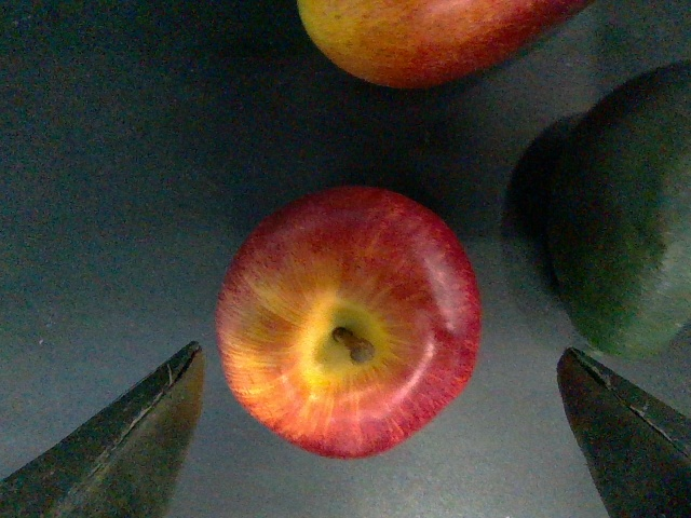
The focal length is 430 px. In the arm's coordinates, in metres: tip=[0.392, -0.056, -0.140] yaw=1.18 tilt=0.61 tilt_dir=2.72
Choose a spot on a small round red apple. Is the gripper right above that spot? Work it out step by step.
Small round red apple: at (348, 319)
Where the gripper would land: (376, 356)
Error right in the picture: about -0.007 m
Error up in the picture: about 0.010 m
Picture right, in the arm's axes = (cos(yaw), sin(yaw)) = (cos(1.18), sin(1.18)) = (0.381, 0.925)
Picture up, in the arm's axes = (-sin(yaw), cos(yaw)) = (-0.925, 0.381)
Move = error right * picture right + error up * picture up = -0.007 * (0.381, 0.925) + 0.010 * (-0.925, 0.381) = (-0.012, -0.003) m
New position = tip + move = (0.392, -0.056) + (-0.012, -0.003) = (0.380, -0.059) m
Length of the move = sqrt((-0.012)^2 + (-0.003)^2) = 0.012 m
Lined up (within 0.02 m)? 0.012 < 0.02, so yes
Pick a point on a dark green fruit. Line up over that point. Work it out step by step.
Dark green fruit: at (626, 216)
Where the gripper would land: (376, 356)
Error right in the picture: about 0.074 m
Error up in the picture: about 0.040 m
Picture right, in the arm's axes = (cos(yaw), sin(yaw)) = (cos(1.18), sin(1.18)) = (0.381, 0.925)
Picture up, in the arm's axes = (-sin(yaw), cos(yaw)) = (-0.925, 0.381)
Move = error right * picture right + error up * picture up = 0.074 * (0.381, 0.925) + 0.040 * (-0.925, 0.381) = (-0.009, 0.084) m
New position = tip + move = (0.392, -0.056) + (-0.009, 0.084) = (0.383, 0.028) m
Length of the move = sqrt((-0.009)^2 + 0.084^2) = 0.084 m
Lined up already (within 0.02 m)? 0.084 >= 0.02, so no
